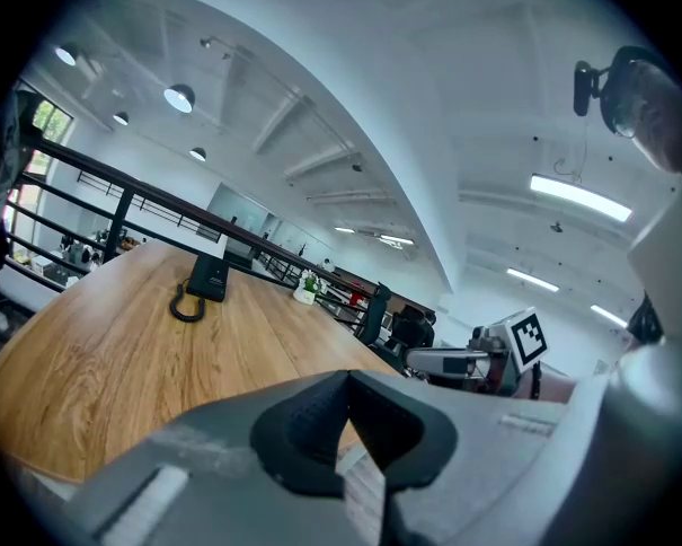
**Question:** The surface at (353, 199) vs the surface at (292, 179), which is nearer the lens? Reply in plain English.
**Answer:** In the comparison between the surface at (353, 199) and the surface at (292, 179), the closer to the camera is the surface at (353, 199).

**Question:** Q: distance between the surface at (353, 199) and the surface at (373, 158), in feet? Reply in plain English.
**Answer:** A string stretched from the surface at (353, 199) to the surface at (373, 158) would measure 10.0ft.

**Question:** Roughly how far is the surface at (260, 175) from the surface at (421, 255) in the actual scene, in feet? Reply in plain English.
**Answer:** The distance of the surface at (260, 175) from the surface at (421, 255) is about 18.8ft.

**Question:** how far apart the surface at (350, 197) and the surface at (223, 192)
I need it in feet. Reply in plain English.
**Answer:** The surface at (223, 192) lies at a distance from the surface at (350, 197) of about 13.6ft.

